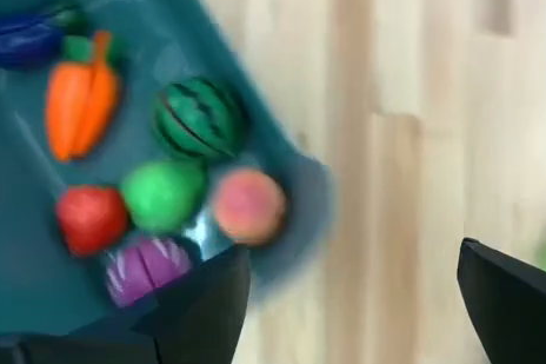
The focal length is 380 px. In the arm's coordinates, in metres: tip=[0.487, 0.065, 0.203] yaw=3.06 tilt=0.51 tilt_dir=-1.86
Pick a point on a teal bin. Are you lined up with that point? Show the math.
Teal bin: at (15, 286)
Going straight down, the gripper lands at: (302, 252)
Gap right in the image ≈ -0.165 m
Gap up in the image ≈ -0.019 m
Image right, in the arm's axes = (cos(yaw), sin(yaw)) = (cos(3.06), sin(3.06)) = (-0.997, 0.082)
Image up, in the arm's axes = (-sin(yaw), cos(yaw)) = (-0.082, -0.997)
Move = gap right × image right + gap up × image up = -0.165 × (-0.997, 0.082) + (-0.019) × (-0.082, -0.997) = (0.166, 0.005) m
Goal = tip + move = (0.487, 0.065) + (0.166, 0.005) = (0.653, 0.070) m
Distance to move = √(0.166² + 0.005²) = 0.166 m
Lined up (within 0.02 m)? 0.166 ≥ 0.02, so no
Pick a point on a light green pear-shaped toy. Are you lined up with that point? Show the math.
Light green pear-shaped toy: at (162, 189)
Going straight down, the gripper lands at: (302, 252)
Gap right in the image ≈ -0.097 m
Gap up in the image ≈ 0.042 m
Image right, in the arm's axes = (cos(yaw), sin(yaw)) = (cos(3.06), sin(3.06)) = (-0.997, 0.082)
Image up, in the arm's axes = (-sin(yaw), cos(yaw)) = (-0.082, -0.997)
Move = gap right × image right + gap up × image up = -0.097 × (-0.997, 0.082) + 0.042 × (-0.082, -0.997) = (0.093, -0.050) m
Goal = tip + move = (0.487, 0.065) + (0.093, -0.050) = (0.580, 0.015) m
Distance to move = √(0.093² + (-0.050)²) = 0.106 m
Lined up (within 0.02 m)? 0.106 ≥ 0.02, so no
